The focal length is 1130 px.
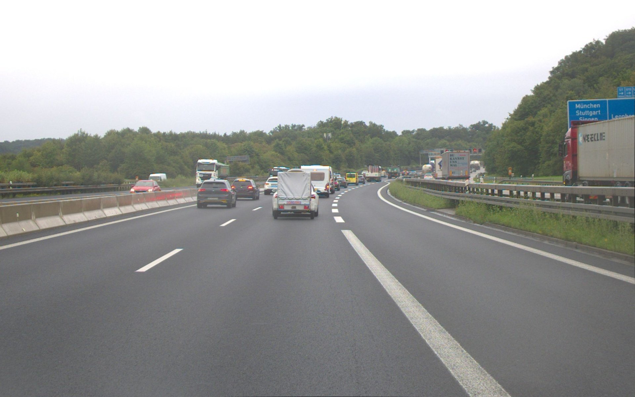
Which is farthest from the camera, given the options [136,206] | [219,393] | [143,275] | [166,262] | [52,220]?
[136,206]

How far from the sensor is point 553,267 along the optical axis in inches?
775

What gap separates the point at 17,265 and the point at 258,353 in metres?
10.8

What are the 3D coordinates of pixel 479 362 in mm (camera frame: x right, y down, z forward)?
(1380, 1403, 9541)

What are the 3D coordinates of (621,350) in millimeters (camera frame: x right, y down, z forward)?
(2760, 1396, 10227)

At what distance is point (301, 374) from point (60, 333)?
333cm

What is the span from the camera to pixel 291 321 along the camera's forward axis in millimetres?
12215

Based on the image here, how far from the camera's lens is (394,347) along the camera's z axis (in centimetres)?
1037

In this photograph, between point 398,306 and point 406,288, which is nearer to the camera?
point 398,306

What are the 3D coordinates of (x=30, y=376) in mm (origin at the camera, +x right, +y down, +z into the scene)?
(-2195, 1397, 8736)

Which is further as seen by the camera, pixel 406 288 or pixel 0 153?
pixel 0 153

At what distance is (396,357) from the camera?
32.2 ft

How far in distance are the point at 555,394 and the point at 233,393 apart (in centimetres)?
230

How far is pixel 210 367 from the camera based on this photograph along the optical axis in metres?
9.22

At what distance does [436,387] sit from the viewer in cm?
840

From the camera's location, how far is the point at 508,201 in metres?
39.7

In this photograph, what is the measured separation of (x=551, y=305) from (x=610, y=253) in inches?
402

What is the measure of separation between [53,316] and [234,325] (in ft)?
7.19

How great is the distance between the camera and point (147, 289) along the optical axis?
15520 millimetres

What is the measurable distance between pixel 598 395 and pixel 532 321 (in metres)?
4.19

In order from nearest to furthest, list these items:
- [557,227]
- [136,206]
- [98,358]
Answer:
[98,358] < [557,227] < [136,206]

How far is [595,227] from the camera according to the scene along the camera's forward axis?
26.0 metres

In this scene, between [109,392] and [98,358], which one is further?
[98,358]
